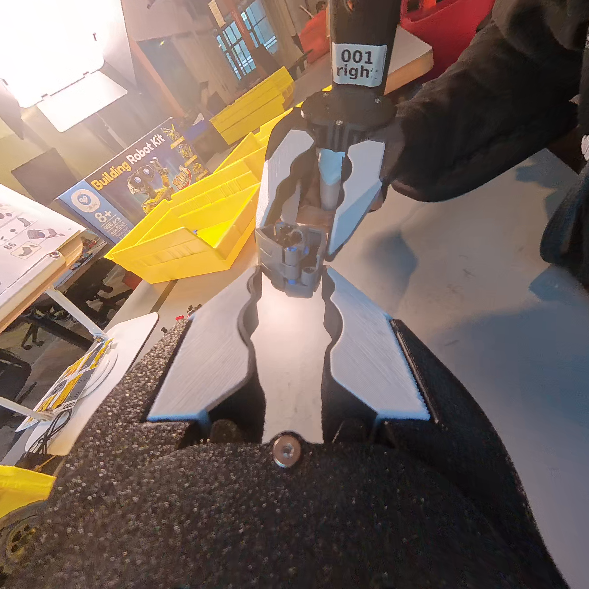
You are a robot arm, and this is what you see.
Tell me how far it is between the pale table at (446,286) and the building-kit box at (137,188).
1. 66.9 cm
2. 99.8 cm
1
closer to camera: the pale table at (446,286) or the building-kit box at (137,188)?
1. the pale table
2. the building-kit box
1
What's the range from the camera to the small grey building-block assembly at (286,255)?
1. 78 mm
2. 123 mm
2
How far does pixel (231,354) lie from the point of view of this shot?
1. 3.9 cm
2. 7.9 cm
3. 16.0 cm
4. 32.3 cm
2
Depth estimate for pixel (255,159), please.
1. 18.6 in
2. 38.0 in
1
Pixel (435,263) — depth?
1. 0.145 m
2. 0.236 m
2
